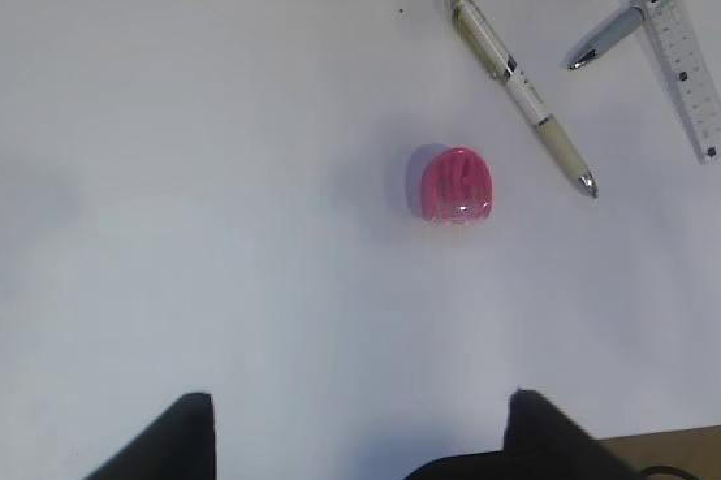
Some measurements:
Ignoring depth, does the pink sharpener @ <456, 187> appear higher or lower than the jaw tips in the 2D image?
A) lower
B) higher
B

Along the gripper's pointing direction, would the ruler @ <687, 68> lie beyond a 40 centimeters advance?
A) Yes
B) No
B

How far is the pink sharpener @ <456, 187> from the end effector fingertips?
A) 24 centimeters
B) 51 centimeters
A

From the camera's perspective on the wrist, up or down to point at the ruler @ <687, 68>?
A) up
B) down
A

